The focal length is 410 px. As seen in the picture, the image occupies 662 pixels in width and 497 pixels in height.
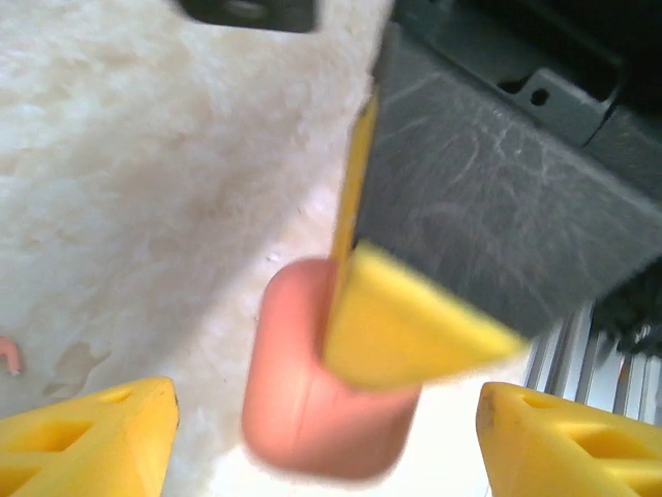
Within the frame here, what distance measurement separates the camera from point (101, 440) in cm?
6.2

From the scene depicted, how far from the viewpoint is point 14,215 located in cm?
31.8

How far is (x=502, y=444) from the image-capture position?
7.8 cm

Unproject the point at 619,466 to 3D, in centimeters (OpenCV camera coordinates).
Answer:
(4.3, 3.1, 5.8)

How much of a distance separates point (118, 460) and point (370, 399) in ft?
0.175

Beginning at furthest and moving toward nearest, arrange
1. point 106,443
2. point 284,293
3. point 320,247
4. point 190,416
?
point 320,247 → point 190,416 → point 284,293 → point 106,443

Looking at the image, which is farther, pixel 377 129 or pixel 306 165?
pixel 306 165

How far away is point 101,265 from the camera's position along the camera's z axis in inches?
12.13

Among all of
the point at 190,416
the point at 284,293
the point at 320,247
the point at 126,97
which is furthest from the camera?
the point at 126,97

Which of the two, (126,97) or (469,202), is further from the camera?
(126,97)

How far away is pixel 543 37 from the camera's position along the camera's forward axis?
6.9 cm

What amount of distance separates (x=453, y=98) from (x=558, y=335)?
34.4cm

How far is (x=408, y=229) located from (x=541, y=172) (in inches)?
0.86

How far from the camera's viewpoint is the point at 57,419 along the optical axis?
69 millimetres

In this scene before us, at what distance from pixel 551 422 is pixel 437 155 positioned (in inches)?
1.94

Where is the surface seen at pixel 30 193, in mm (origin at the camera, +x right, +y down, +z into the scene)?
(-241, -48, 330)

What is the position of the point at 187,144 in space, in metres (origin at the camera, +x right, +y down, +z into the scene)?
(-0.127, -0.100, 0.379)

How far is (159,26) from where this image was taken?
1.505 ft

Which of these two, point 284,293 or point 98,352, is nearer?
point 284,293

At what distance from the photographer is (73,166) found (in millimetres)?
349

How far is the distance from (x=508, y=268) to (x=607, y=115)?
30 mm

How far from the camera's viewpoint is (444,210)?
63 mm
